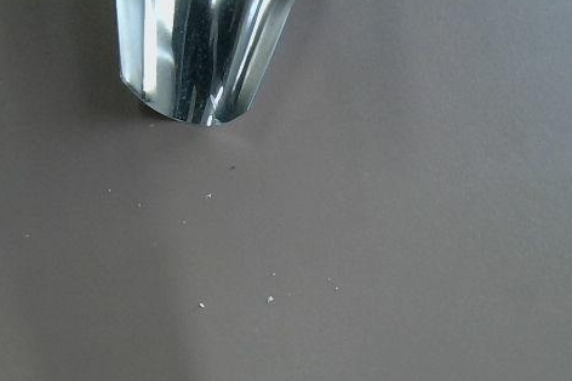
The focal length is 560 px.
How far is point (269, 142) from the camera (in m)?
0.31
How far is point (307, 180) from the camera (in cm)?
31.3
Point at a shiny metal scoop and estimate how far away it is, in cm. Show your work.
Pixel: (207, 26)
Endpoints: (118, 37), (280, 37)
Apparent size = 280 - 118 = 162 px
Real size ~ 8.1 cm
Distance = focal length * real size / apparent size = 560 * 8.1 / 162 = 28.0 cm
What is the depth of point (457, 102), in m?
0.31
